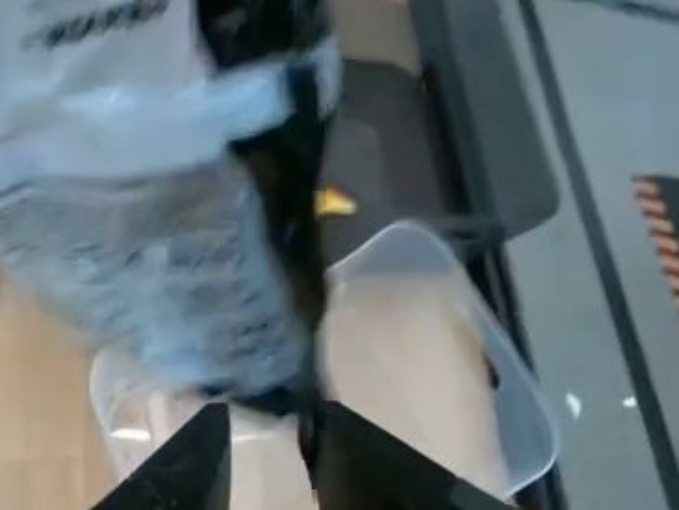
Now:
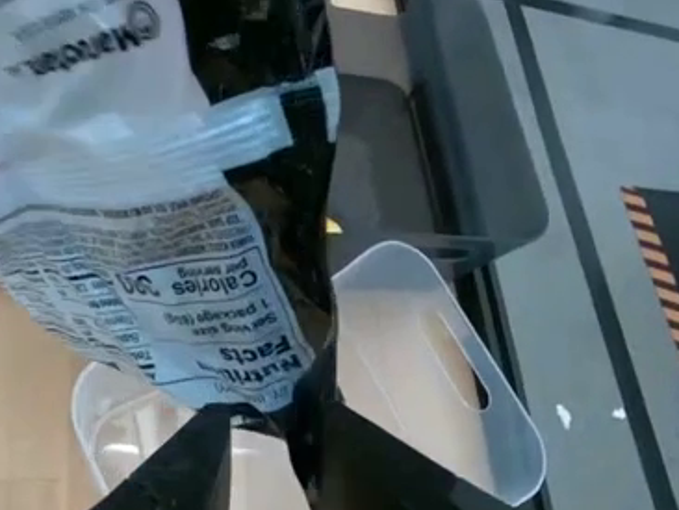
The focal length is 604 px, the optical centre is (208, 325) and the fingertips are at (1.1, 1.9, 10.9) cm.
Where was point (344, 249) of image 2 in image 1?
[355, 232]
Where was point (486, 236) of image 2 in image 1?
[497, 219]
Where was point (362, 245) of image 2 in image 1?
[373, 228]
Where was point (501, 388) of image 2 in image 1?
[514, 368]
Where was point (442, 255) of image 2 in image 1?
[454, 237]
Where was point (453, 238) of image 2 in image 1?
[464, 222]
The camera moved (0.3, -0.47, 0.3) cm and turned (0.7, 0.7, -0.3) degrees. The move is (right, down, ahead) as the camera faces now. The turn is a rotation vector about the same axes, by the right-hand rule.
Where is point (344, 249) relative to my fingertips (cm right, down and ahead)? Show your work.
Match in image 1: (355, 232)
Lens distortion: small
Without the rotation = (355, 232) rotated by (-0.7, -0.7, 0.3) degrees = (347, 241)
Shift in y = 241 - 249 = -8 px, too small to triangulate
Estimated depth: about 33.2 cm
Right of the camera = (x - centre x) * depth / focal length = (344 - 208) * 33.2 / 604 = 7.5 cm
Down from the camera = (y - centre y) * depth / focal length = (249 - 325) * 33.2 / 604 = -4.2 cm
From the fingertips = (right, down, depth) - fingertips = (7.5, -4.2, 33.2) - (1.1, 1.9, 10.9) = (6.4, -6.1, 22.3) cm
If I closed now, would that point be between the fingertips? no
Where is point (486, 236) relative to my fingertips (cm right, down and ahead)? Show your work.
Match in image 1: (497, 219)
Lens distortion: small
Without the rotation = (497, 219) rotated by (-0.7, -0.7, 0.3) degrees = (488, 229)
Shift in y = 229 - 236 = -7 px, too small to triangulate
Estimated depth: about 32.0 cm
Right of the camera = (x - centre x) * depth / focal length = (486 - 208) * 32.0 / 604 = 14.7 cm
Down from the camera = (y - centre y) * depth / focal length = (236 - 325) * 32.0 / 604 = -4.7 cm
From the fingertips = (right, down, depth) - fingertips = (14.7, -4.7, 32.0) - (1.1, 1.9, 10.9) = (13.6, -6.6, 21.1) cm
If I closed now, would that point be between the fingertips? no
